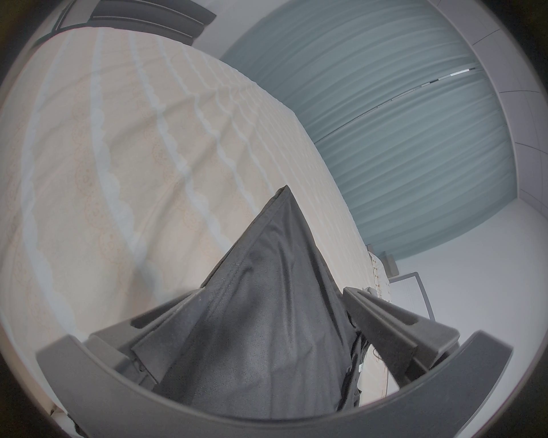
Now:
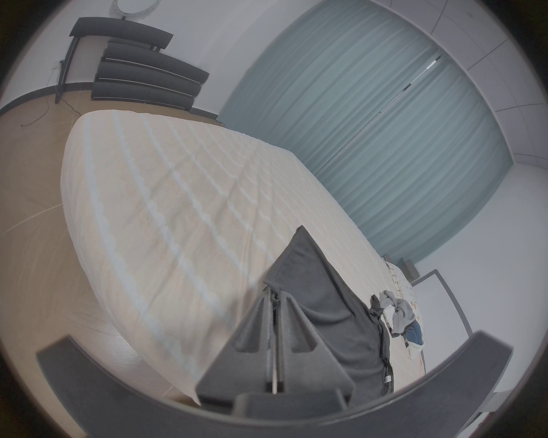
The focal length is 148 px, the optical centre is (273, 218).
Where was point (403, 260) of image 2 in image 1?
[385, 254]
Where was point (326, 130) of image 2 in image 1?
[337, 97]
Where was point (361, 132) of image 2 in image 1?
[375, 109]
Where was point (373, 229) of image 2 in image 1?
[365, 216]
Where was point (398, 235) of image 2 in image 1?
[386, 228]
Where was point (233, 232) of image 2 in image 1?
[146, 168]
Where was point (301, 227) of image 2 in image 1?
[286, 188]
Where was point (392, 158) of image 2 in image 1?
[401, 147]
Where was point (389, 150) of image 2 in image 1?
[400, 137]
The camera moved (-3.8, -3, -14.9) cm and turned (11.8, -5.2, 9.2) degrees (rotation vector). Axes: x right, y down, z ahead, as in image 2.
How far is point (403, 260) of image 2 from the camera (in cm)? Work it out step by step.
Match in image 1: (385, 254)
Lens distortion: too large to triangulate
Depth ~ 147.9 cm
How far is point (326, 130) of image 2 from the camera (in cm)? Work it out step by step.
Match in image 1: (337, 97)
Lens distortion: too large to triangulate
Depth ~ 138.6 cm
